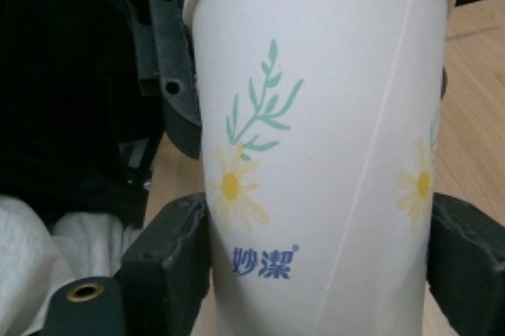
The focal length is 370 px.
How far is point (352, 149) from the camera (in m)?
0.069
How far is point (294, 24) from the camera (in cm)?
6.5
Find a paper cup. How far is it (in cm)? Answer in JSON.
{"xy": [318, 70], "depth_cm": 6.6}
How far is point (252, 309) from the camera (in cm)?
7.9
